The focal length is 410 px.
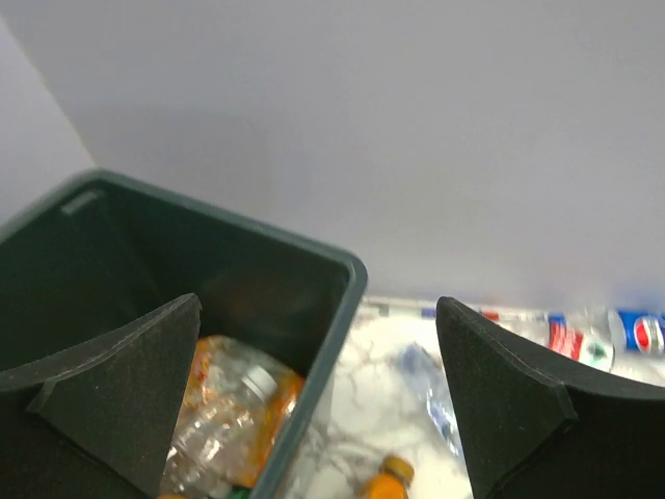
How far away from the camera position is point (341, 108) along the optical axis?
1.345ft

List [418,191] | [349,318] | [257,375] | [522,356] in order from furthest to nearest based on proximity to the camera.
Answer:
1. [418,191]
2. [257,375]
3. [349,318]
4. [522,356]

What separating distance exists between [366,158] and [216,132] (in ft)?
0.56

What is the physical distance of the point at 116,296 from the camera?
0.41m

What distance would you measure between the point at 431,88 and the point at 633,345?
0.48 meters

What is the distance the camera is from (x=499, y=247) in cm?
54.6

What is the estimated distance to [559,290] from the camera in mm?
601

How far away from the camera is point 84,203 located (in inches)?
13.58

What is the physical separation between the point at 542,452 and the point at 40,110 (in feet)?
1.70

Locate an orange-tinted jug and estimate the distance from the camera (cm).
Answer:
(234, 405), 38.4 cm

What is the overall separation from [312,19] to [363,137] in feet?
0.42

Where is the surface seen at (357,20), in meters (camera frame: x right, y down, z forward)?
(0.019, -0.199, 0.343)

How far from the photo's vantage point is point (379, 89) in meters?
0.39

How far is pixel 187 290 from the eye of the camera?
16.66 inches

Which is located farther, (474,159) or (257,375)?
(474,159)

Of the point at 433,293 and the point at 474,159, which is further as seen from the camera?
the point at 433,293

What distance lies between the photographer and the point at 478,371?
10.7 cm

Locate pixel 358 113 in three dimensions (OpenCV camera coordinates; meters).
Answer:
(0.023, -0.143, 0.412)
